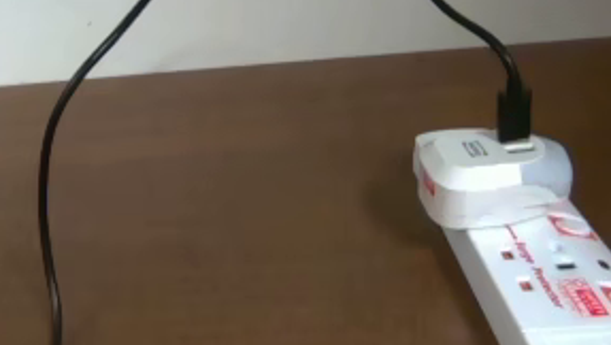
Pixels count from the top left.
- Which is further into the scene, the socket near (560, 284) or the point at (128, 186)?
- The point at (128, 186).
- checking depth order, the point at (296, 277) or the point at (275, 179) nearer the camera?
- The point at (296, 277).
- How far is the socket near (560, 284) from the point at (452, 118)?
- 21.8 cm.
